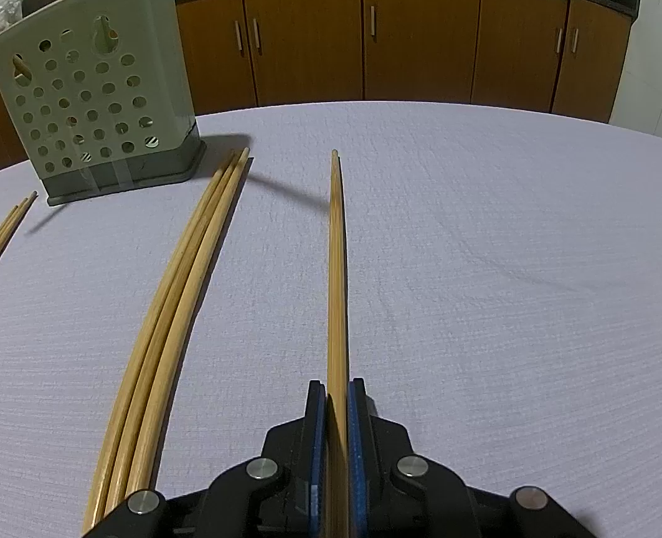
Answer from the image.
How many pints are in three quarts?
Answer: There are six pints in three quarts.
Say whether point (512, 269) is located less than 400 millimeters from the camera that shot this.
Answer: Yep
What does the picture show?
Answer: A black gripper holds a thin wooden stick over a table with a pale cloth, with more sticks and a green perforated container nearby.
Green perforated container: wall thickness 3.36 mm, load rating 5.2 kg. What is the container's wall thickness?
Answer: The container's wall thickness is 3.36 mm.
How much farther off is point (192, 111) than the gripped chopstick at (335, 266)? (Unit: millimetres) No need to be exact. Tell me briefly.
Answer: 73 millimeters, approximately.
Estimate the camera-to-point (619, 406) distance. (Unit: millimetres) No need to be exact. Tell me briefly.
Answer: Point (619, 406) sits about 118 millimeters away.
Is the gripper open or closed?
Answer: Closed on a stick
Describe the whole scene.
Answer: A table covered with a pale, textured cloth fills most of the view, with a black gripper at the bottom holding a wooden stick. More wooden sticks lie to the left, near a pale green container full of round holes. Brown wooden cabinets with metal handles stand in the background.
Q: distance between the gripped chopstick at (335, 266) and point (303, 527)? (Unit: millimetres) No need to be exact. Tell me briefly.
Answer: It's about 126 millimeters.
